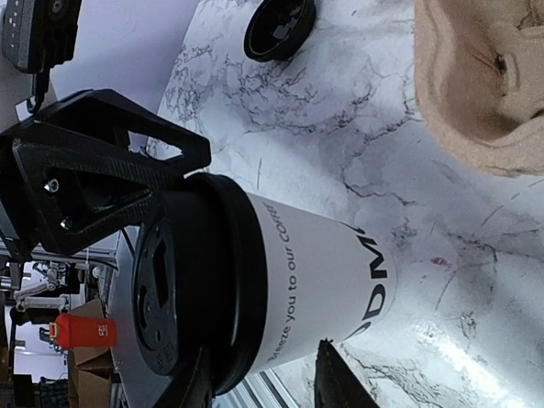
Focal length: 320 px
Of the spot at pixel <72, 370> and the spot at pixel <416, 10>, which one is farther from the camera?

spot at pixel <72, 370>

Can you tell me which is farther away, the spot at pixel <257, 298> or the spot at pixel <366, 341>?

spot at pixel <366, 341>

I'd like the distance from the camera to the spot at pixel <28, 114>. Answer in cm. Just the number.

13.4

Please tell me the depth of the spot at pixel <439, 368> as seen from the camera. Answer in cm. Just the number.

13.2

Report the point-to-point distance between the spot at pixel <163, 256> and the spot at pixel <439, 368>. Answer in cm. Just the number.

14.3

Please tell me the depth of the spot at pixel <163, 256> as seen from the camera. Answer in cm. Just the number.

10.5

